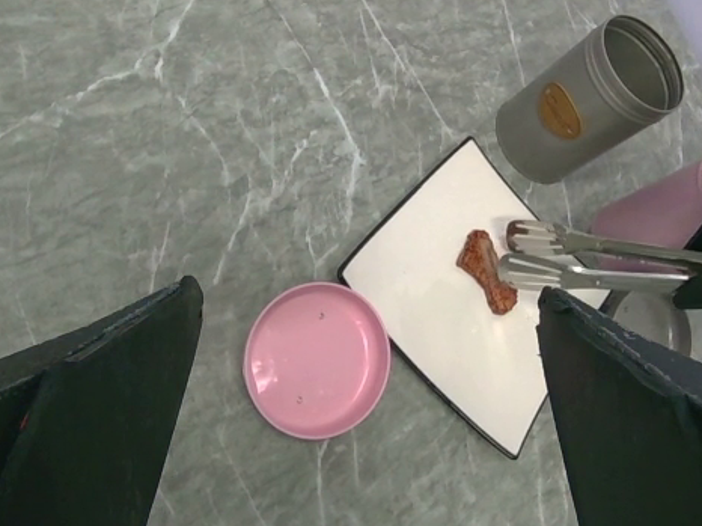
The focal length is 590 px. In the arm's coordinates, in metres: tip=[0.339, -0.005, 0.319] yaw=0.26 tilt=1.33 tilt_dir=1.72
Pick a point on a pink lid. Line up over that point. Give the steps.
Pink lid: pixel (318, 345)
Going straight down, the gripper lands at: (189, 419)
Offset right in the image ≈ 0.086 m
Offset up in the image ≈ 0.059 m
Image right, in the arm's axes = (cos(yaw), sin(yaw)) = (cos(0.26), sin(0.26)) = (0.966, 0.257)
Image up, in the arm's axes = (-sin(yaw), cos(yaw)) = (-0.257, 0.966)
Move = offset right × image right + offset up × image up = 0.086 × (0.966, 0.257) + 0.059 × (-0.257, 0.966) = (0.068, 0.079) m
Goal = tip + move = (0.339, -0.005) + (0.068, 0.079) = (0.407, 0.074) m
Distance to move = √(0.068² + 0.079²) = 0.104 m
Lined up already (within 0.02 m)? 0.104 ≥ 0.02, so no
